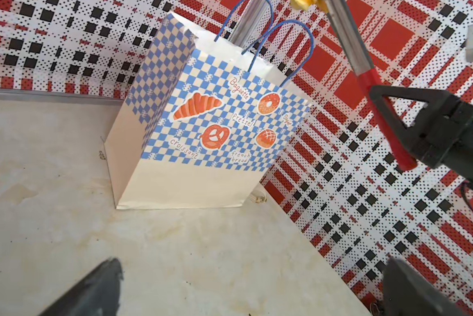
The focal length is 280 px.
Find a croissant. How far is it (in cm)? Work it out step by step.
Pixel: (201, 103)
Edge pixels: (174, 113), (213, 97)
Span in the image = sqrt((213 - 174)^2 + (113 - 97)^2) = 42 px
Real span: about 6.1 cm
Depth = focal length * real span / span in the image = 280 * 6.1 / 42 = 40.7 cm
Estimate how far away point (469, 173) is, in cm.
26.1
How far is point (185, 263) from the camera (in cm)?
43.8
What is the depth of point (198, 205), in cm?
54.5
